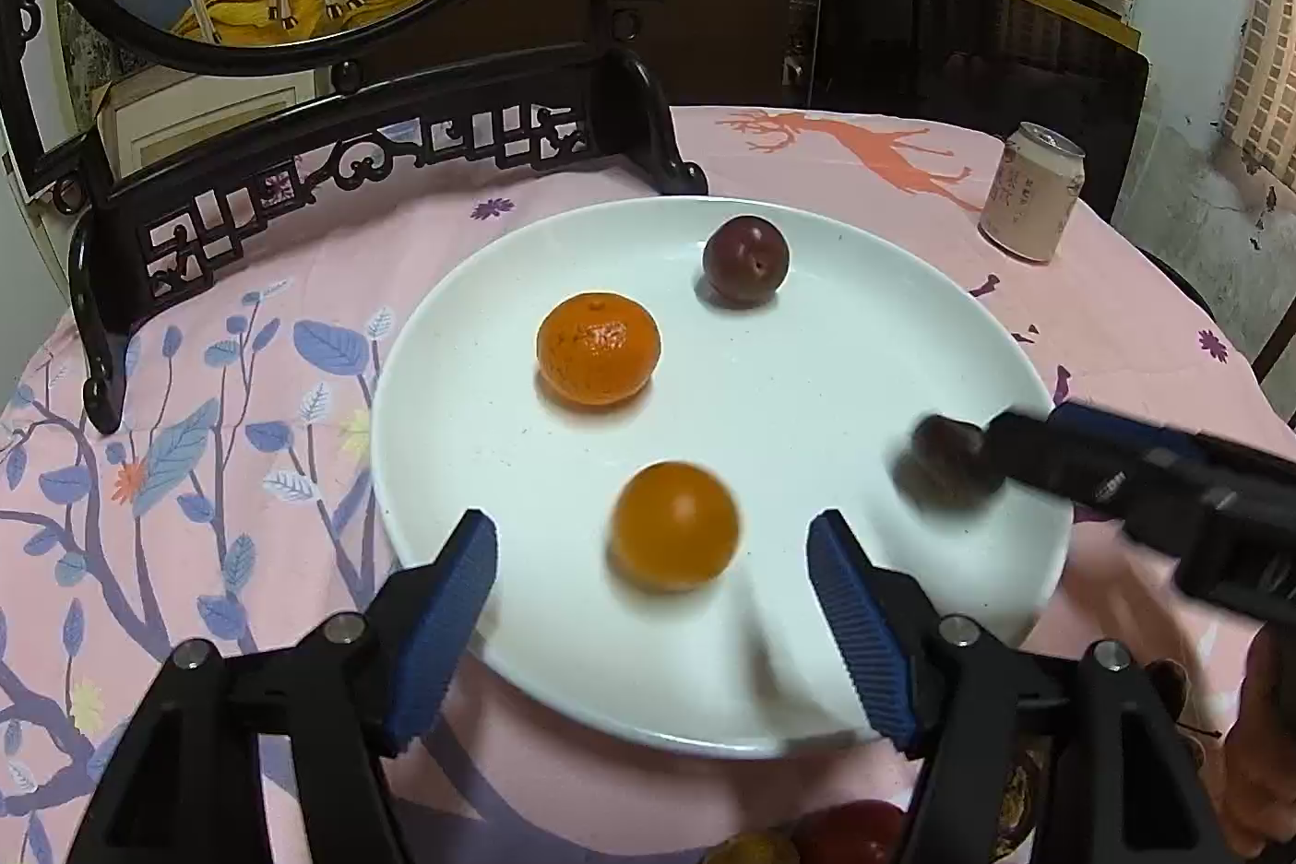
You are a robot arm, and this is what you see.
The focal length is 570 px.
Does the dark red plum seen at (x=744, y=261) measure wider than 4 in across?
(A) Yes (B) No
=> B
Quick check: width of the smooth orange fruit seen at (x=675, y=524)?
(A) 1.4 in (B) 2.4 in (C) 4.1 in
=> A
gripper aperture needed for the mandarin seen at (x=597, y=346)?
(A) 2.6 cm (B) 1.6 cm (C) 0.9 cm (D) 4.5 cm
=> D
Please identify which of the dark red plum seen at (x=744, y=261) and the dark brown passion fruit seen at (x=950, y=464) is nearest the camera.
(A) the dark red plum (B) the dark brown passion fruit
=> B
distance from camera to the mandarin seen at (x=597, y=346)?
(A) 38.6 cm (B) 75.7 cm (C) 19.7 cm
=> C
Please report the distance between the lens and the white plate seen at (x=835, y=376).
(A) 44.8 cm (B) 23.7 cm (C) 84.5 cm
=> B
